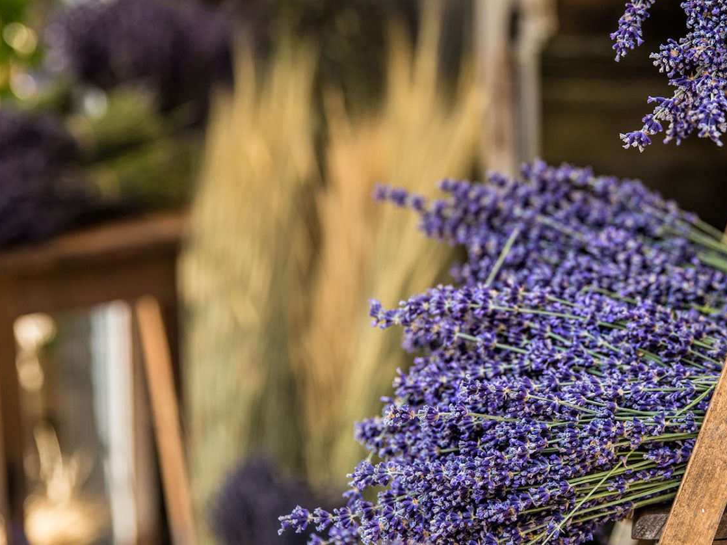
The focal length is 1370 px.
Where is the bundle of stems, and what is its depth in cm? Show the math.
Location: (249, 268)
Edges: (209, 536), (285, 45)
Apparent size = √((285 − 209)² + (536 − 45)²) = 497 px
True size ≈ 78.1 cm
Depth = focal length × true size ÷ apparent size = 1370 × 78.1 ÷ 497 = 215.3 cm
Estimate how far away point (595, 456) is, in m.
1.223
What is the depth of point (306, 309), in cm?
215.2
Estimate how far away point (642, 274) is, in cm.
137.5
